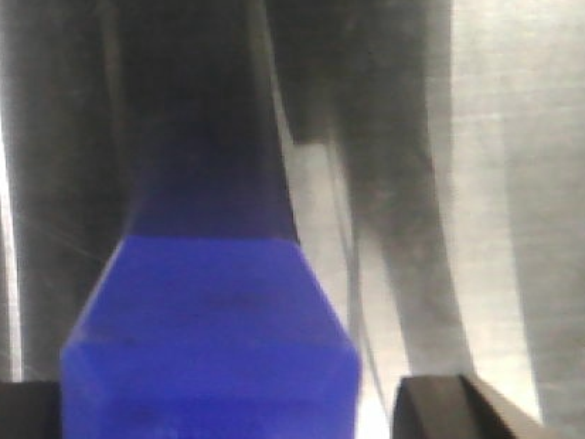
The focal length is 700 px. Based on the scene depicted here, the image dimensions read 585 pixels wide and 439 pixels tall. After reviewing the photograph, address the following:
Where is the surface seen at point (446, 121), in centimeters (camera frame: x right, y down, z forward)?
(3.7, -2.4, 17.4)

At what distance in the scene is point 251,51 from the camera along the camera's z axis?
0.543ft

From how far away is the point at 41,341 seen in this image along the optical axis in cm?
17.5

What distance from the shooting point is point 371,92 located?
0.560 feet

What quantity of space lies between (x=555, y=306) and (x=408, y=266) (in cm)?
4.0

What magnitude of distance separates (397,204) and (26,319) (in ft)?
0.322

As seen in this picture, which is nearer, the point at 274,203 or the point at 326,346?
the point at 326,346

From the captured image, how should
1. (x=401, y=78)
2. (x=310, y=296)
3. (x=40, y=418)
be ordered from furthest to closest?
(x=401, y=78), (x=310, y=296), (x=40, y=418)

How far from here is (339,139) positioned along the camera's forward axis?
6.78 inches

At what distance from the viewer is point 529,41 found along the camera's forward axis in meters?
0.172

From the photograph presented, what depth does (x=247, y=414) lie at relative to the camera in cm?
9.8

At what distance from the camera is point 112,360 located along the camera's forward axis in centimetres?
9.9

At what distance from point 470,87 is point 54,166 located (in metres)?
0.102

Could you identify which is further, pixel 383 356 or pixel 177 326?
pixel 383 356

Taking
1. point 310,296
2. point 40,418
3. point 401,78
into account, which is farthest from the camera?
point 401,78

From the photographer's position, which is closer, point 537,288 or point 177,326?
point 177,326

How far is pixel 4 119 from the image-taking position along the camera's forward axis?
6.41 inches

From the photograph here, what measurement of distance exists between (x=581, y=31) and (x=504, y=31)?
0.71 inches

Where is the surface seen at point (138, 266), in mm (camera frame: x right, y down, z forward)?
(-32, 10, 145)

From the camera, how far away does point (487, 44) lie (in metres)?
0.171

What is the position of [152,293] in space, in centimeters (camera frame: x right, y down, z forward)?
(-2.6, 1.4, 12.6)

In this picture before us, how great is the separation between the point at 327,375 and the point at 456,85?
0.095 meters
